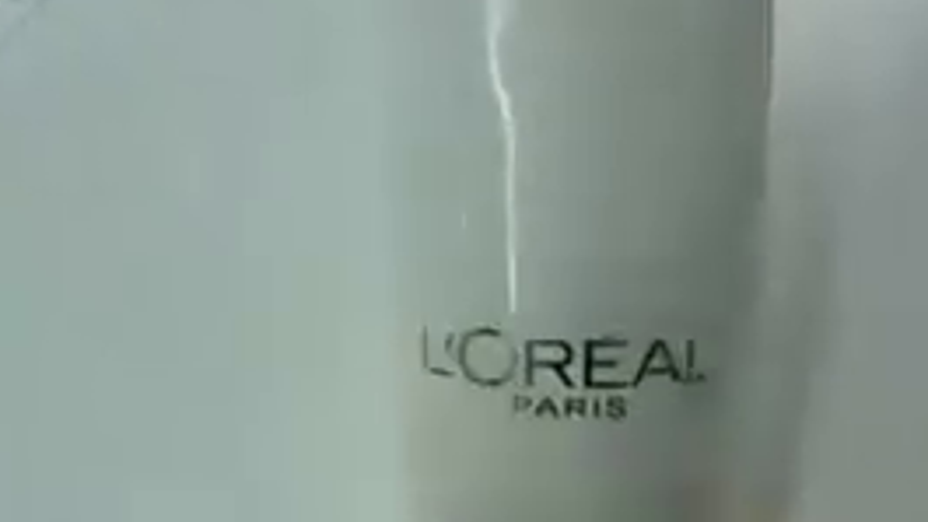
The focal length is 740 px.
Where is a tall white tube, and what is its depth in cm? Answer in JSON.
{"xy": [579, 50], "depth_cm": 7.2}
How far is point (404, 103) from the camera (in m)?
0.080
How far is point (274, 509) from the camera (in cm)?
12.9
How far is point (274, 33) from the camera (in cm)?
21.1
